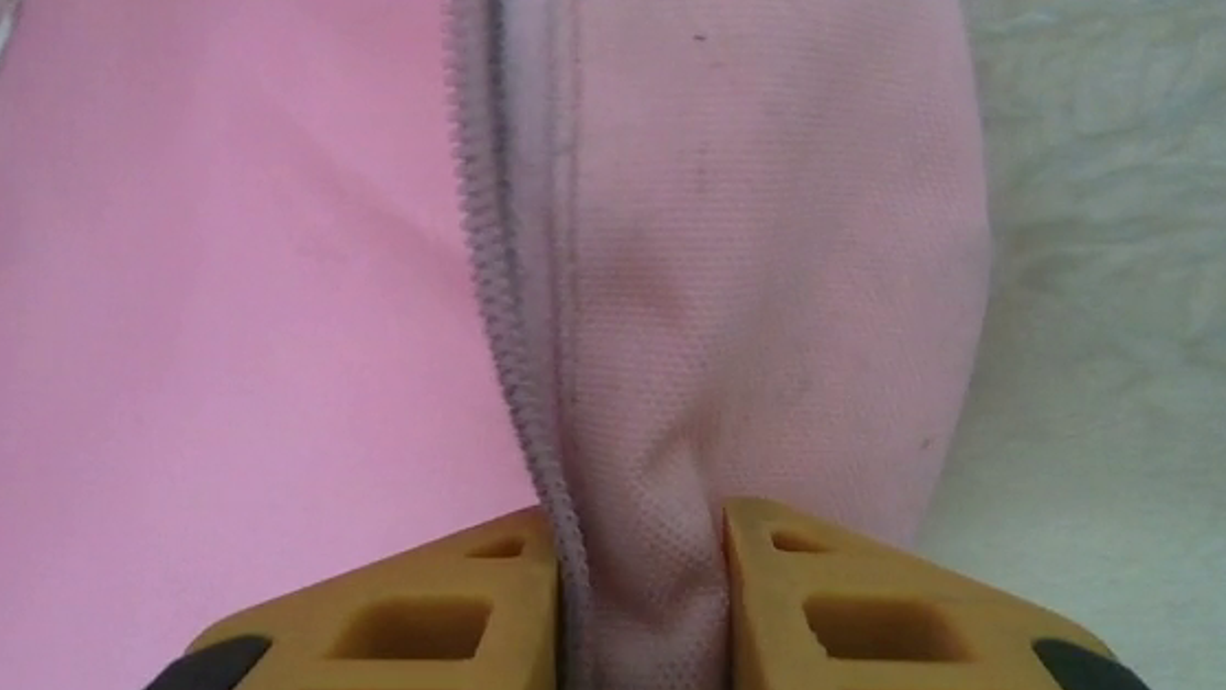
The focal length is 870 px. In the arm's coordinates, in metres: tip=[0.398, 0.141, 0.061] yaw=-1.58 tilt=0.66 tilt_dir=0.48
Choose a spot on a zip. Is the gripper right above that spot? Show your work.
Zip: at (521, 256)
Going straight down, the gripper lands at: (651, 541)
Offset right in the image ~ -0.003 m
Offset up in the image ~ 0.030 m
Image right, in the arm's axes = (cos(yaw), sin(yaw)) = (cos(-1.58), sin(-1.58)) = (-0.009, -1.000)
Image up, in the arm's axes = (-sin(yaw), cos(yaw)) = (1.000, -0.009)
Move = offset right * image right + offset up * image up = -0.003 * (-0.009, -1.000) + 0.030 * (1.000, -0.009) = (0.030, 0.003) m
Goal = tip + move = (0.398, 0.141) + (0.030, 0.003) = (0.428, 0.144) m
Distance to move = sqrt(0.030**2 + 0.003**2) = 0.030 m
Lined up (within 0.02 m)? 0.030 >= 0.02, so no
